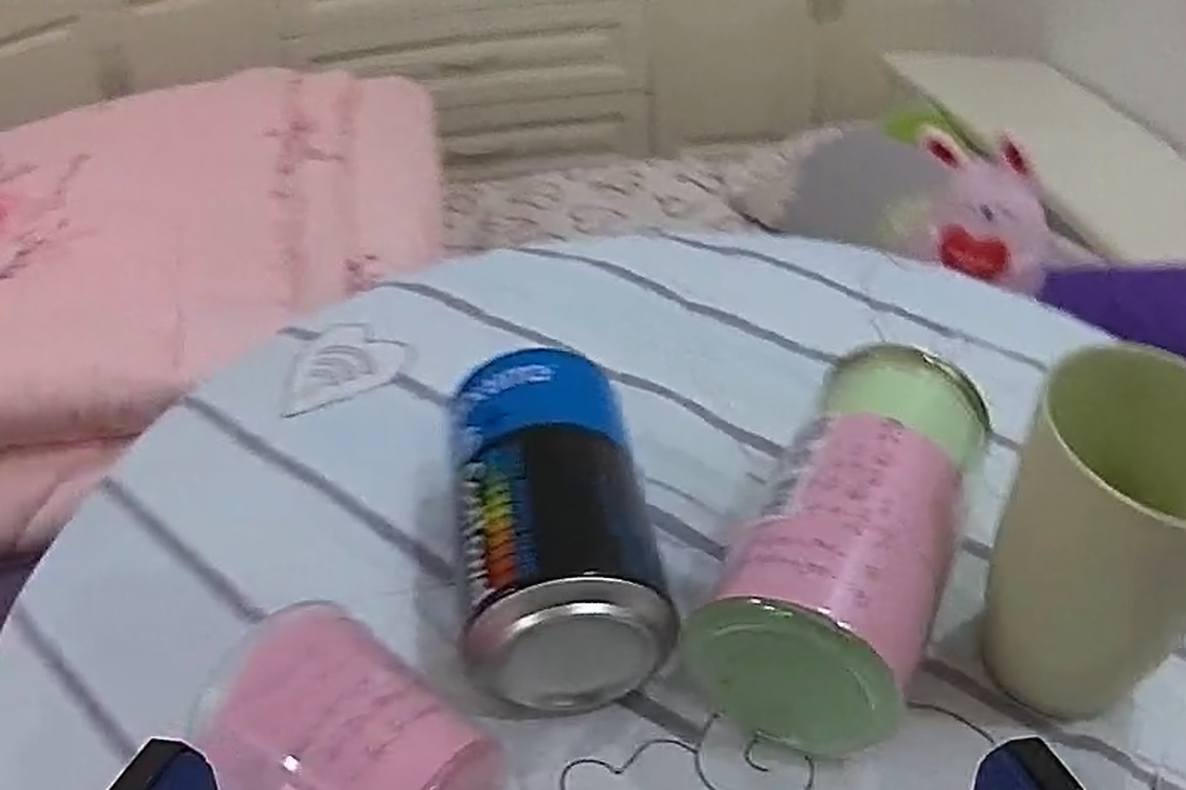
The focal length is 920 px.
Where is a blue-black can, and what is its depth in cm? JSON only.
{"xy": [552, 534], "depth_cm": 25.4}
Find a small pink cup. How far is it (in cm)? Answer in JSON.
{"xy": [352, 771], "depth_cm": 20.7}
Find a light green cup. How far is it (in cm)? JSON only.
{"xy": [1122, 534], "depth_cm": 20.0}
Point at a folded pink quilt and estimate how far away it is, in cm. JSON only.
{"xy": [48, 341], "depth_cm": 74.6}
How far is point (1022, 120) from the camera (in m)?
1.298
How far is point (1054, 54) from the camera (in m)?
1.533
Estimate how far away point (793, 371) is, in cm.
39.9
